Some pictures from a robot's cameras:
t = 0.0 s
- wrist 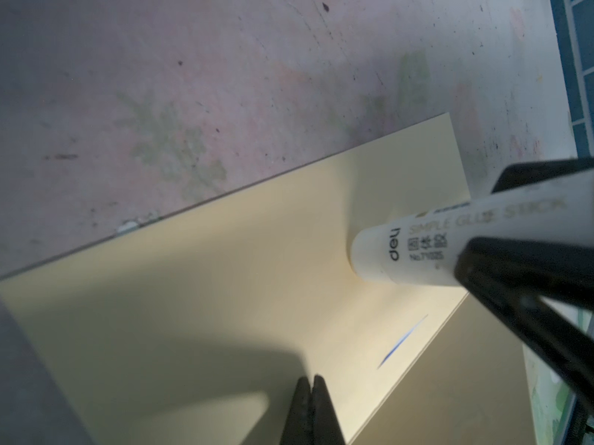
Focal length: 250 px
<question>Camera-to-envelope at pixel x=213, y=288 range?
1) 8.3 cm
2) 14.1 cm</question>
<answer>1</answer>
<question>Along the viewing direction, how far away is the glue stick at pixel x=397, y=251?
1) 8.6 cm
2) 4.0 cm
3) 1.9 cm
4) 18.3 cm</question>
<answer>1</answer>
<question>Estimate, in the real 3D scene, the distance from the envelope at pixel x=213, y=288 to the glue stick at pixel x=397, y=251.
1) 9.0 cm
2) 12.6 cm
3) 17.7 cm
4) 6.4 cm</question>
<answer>4</answer>
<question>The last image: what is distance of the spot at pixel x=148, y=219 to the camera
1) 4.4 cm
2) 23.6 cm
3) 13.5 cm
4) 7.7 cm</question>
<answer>4</answer>
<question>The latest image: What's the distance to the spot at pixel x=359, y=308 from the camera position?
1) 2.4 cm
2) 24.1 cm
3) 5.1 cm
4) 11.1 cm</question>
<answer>4</answer>
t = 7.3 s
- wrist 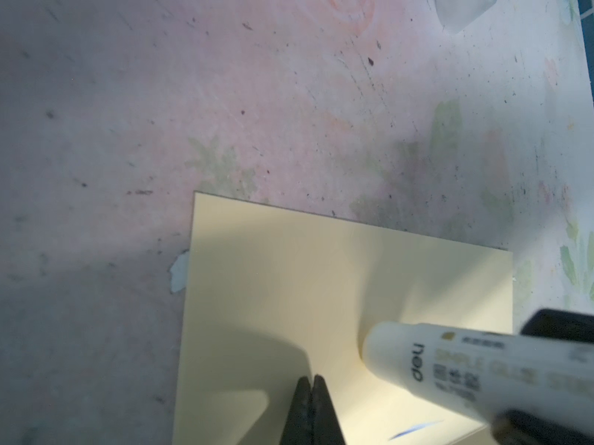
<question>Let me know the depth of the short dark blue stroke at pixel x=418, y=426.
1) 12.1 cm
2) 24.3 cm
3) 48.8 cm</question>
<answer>1</answer>
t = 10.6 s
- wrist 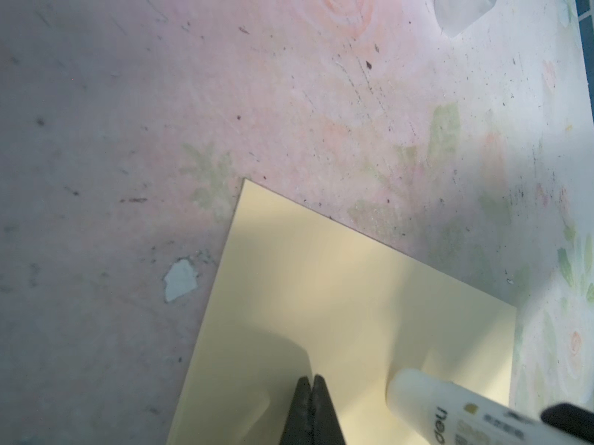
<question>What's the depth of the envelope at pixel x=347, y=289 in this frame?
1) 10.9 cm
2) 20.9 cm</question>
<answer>1</answer>
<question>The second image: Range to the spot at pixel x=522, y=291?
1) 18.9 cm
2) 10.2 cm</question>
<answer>1</answer>
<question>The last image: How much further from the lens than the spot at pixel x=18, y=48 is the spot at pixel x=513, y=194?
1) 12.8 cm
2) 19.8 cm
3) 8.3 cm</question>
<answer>1</answer>
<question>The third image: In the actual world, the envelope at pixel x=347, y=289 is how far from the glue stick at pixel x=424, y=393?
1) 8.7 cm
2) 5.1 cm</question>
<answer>2</answer>
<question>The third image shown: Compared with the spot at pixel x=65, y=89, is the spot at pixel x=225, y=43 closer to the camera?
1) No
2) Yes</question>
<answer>1</answer>
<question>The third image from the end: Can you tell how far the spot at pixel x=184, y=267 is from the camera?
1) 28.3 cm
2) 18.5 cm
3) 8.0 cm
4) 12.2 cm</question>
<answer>3</answer>
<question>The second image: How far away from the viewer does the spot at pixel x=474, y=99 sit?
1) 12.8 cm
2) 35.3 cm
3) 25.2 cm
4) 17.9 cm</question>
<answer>4</answer>
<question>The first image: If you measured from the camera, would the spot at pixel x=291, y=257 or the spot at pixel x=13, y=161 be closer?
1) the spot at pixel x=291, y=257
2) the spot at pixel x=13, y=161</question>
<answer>2</answer>
